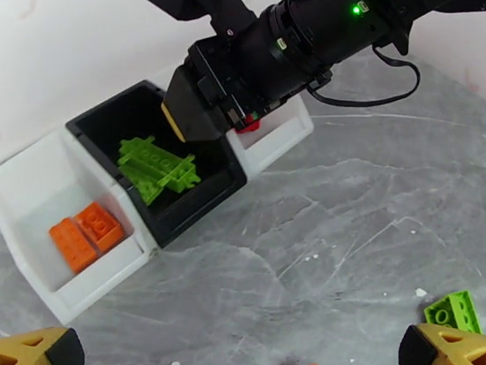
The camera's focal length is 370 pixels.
**If this photo were rotated 90 degrees clockwise, would the orange brick at (78, 254) be below or above the green brick at (453, 312)?**
Above.

**From the camera's view, to catch the orange brick at (78, 254) before it topples sideways into the green brick at (453, 312), put the support on its left or right side?**
Right.

